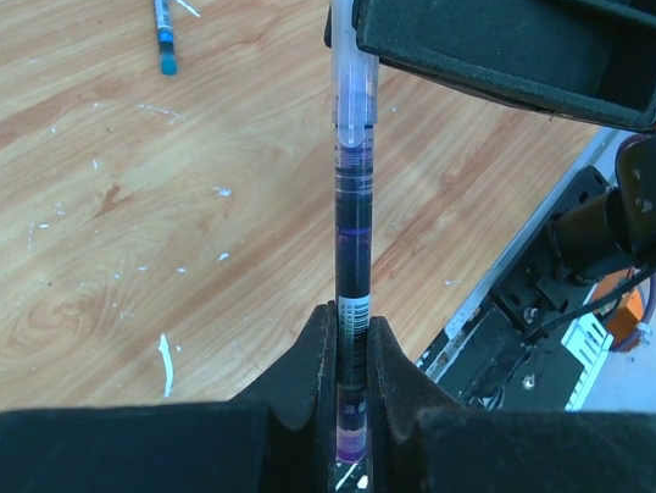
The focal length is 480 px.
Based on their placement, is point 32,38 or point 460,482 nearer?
point 460,482

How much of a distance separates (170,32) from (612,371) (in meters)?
0.43

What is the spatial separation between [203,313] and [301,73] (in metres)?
0.20

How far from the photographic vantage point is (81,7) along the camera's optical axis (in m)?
0.32

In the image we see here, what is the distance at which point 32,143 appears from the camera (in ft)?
0.91

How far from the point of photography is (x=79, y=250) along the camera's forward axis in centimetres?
26.7

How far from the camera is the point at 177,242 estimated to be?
289 millimetres

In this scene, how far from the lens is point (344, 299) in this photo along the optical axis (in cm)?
12.5

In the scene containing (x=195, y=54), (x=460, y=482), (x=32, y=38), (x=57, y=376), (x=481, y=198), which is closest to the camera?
(x=460, y=482)

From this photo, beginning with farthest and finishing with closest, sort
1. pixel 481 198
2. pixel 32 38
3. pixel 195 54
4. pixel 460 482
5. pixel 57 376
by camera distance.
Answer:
pixel 481 198
pixel 195 54
pixel 32 38
pixel 57 376
pixel 460 482

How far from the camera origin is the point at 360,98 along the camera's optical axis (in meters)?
0.11

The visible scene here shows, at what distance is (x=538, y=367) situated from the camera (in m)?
0.35

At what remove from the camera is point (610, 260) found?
34.8 cm

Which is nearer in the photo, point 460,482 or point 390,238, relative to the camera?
point 460,482

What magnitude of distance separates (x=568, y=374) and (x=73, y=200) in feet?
1.21

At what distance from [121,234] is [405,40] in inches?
8.85

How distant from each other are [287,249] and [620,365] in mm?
306

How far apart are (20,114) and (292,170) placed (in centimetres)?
16.0

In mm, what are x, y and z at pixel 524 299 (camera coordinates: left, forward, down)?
(-155, 365, 42)

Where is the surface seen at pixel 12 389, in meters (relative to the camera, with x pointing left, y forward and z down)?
(0.153, 0.236, 0.070)

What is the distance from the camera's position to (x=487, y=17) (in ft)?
0.35

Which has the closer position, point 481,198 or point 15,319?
point 15,319

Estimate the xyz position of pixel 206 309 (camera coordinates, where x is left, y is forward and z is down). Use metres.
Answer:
(0.071, 0.282, 0.037)
